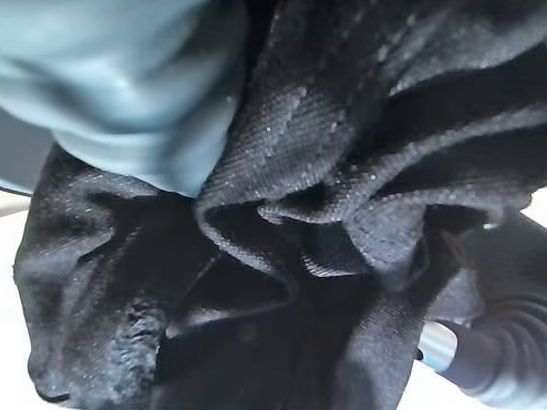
Any idea how far the surface at (164, 91) is from the surface at (511, 18), in inches? Roughly is fine.
Answer: 3 in.
Please tell me the depth of the surface at (164, 91) as seen from the camera. Measure in inches. Roughly is fine.
Answer: 3 in.
How far is the surface at (316, 82) from where the picture was taken, in inches? Roughly is fine.
Answer: 3 in.
How far back from the lens is the surface at (313, 12), in inches? Roughly is fine.
Answer: 3 in.
